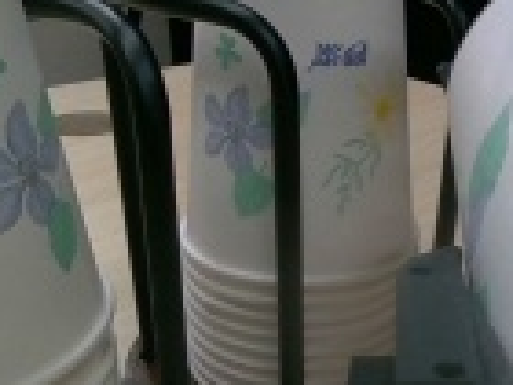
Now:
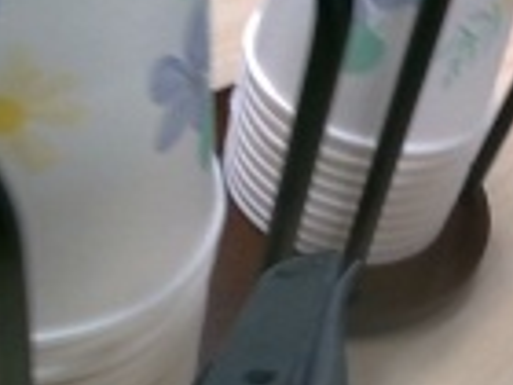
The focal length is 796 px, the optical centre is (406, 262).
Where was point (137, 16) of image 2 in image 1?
out of view
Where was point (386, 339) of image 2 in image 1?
out of view
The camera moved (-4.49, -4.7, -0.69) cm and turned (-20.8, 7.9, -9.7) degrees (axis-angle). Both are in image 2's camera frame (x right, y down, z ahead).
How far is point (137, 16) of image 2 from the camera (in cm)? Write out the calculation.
Same point in image 1: out of view, so can't triangulate
Depth ≈ 10.1 cm
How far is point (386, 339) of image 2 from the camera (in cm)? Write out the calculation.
Same point in image 1: out of view, so can't triangulate
Depth ≈ 23.2 cm
